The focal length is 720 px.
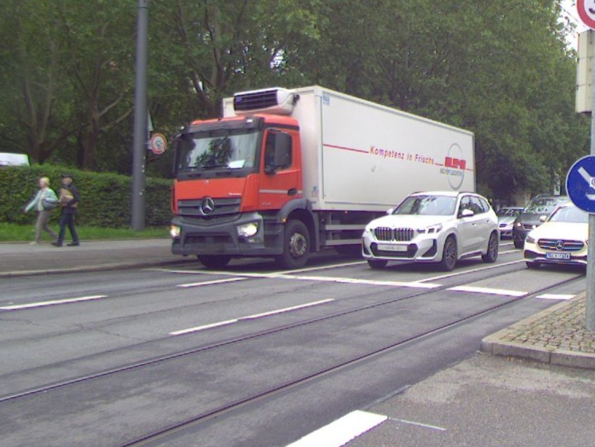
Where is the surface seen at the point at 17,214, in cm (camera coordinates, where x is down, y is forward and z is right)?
(-29, 2317, -820)

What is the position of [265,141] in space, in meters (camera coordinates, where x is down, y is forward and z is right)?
(-1.57, 14.59, -0.60)

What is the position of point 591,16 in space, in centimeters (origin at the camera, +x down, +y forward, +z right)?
(-206, 697, 303)

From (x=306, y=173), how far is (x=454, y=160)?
24.7 feet

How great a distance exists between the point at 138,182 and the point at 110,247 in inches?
256

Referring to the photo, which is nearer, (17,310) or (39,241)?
(17,310)

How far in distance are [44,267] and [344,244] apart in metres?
8.96

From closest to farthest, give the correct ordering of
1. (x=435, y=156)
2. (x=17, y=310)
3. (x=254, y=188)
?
(x=17, y=310) < (x=254, y=188) < (x=435, y=156)

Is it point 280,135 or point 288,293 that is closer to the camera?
point 288,293

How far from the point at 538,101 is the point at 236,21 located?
35.8 m

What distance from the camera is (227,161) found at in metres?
14.5

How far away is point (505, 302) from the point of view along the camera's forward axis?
9.07 metres

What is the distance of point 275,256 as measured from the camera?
1585cm

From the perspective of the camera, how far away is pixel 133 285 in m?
10.8

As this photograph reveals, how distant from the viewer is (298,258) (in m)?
15.3

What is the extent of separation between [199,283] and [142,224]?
1175 cm

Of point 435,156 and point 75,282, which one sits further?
point 435,156

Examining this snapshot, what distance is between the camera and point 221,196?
14.6 meters

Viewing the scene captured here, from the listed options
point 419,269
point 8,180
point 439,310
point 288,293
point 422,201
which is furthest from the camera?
point 8,180

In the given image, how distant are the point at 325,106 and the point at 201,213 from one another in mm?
3588

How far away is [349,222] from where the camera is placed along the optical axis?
18393mm

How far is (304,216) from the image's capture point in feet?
50.2

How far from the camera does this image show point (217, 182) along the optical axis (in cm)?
1463
